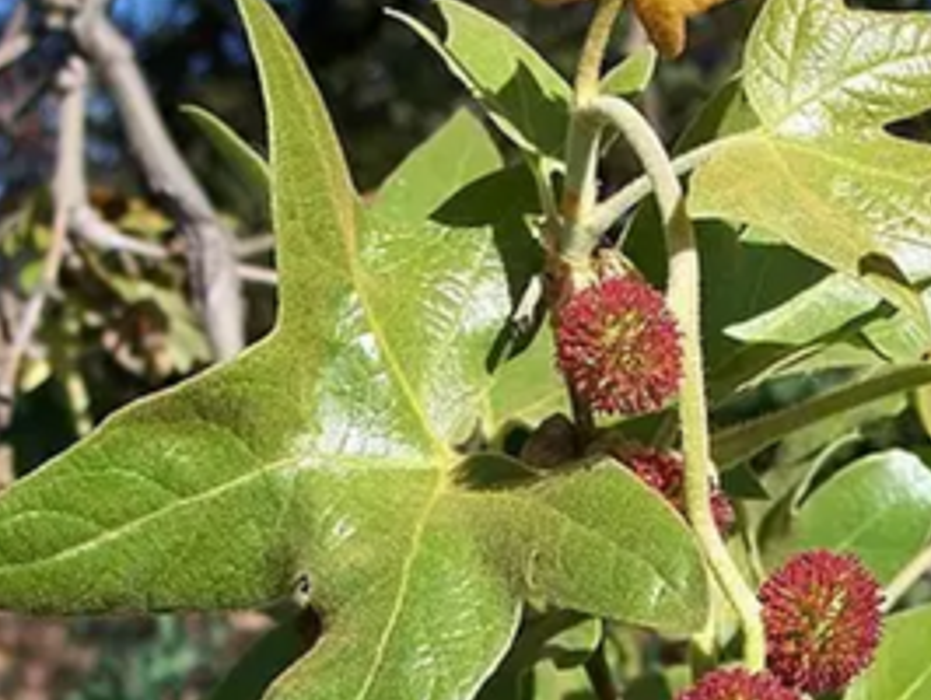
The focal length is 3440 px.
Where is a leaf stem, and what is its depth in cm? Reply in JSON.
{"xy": [687, 369], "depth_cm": 45.4}
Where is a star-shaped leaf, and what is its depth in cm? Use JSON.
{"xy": [334, 491], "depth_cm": 45.8}
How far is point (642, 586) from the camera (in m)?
0.426
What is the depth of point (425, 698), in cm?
42.8
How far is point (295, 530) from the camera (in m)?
0.455
